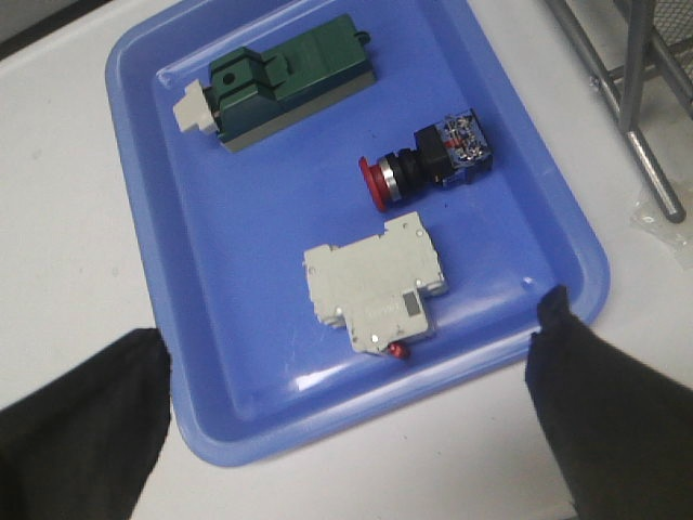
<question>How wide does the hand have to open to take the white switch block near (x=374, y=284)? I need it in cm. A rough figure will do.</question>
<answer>Close to 8 cm.</answer>
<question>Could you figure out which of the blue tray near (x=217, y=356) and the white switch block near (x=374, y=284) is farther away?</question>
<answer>The blue tray.</answer>
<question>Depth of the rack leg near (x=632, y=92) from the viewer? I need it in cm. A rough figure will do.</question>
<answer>28 cm, roughly.</answer>
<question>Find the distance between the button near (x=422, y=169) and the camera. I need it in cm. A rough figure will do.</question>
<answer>The depth is 33 cm.</answer>
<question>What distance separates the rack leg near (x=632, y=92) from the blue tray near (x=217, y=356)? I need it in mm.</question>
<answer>~291 mm</answer>
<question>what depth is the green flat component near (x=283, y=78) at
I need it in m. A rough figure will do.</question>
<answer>The green flat component near (x=283, y=78) sits about 0.37 m away.</answer>
